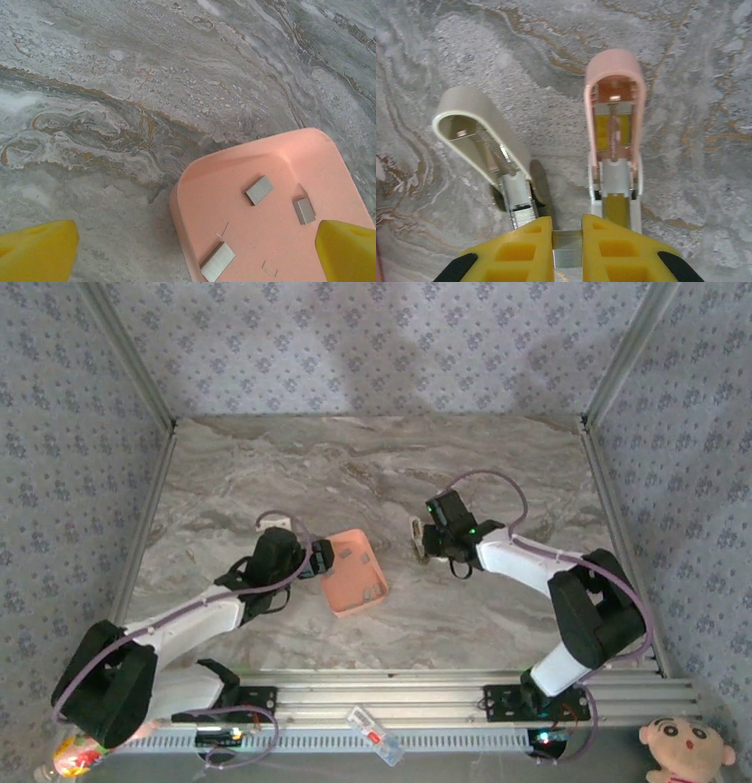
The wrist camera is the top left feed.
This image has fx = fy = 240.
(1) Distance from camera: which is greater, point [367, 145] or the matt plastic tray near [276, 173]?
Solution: point [367, 145]
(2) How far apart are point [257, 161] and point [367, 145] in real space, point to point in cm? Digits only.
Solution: 15.2
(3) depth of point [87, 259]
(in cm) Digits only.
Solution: 14.1
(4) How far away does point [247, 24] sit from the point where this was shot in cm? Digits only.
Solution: 25.4
